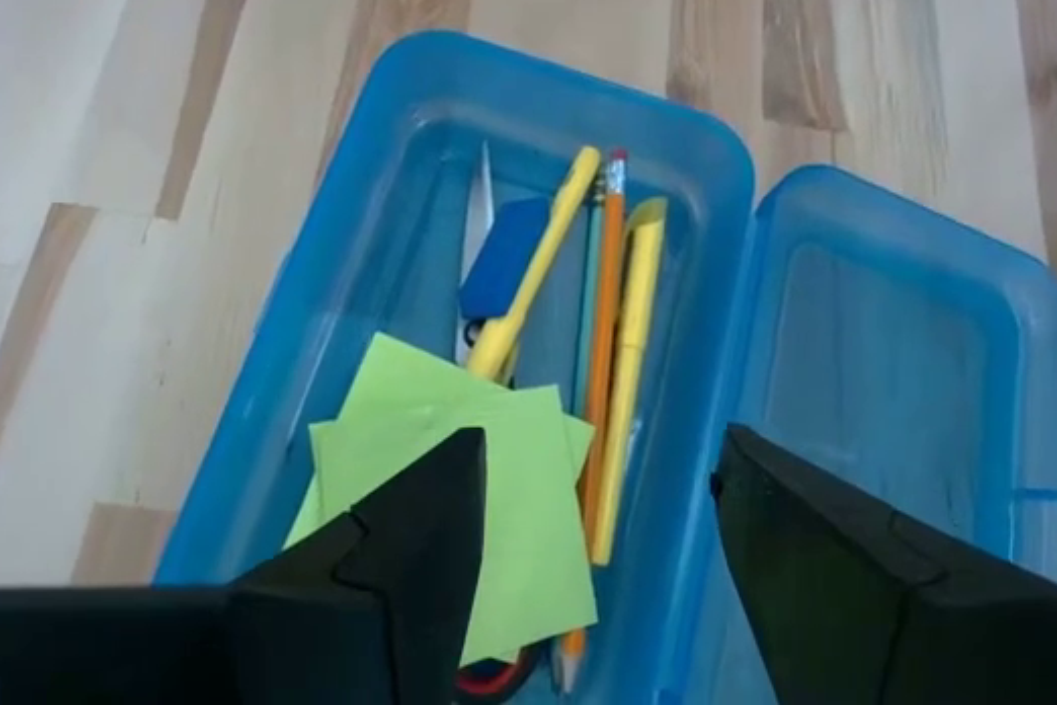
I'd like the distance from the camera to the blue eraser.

roughly 23.5 cm

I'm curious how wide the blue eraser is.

roughly 1.9 cm

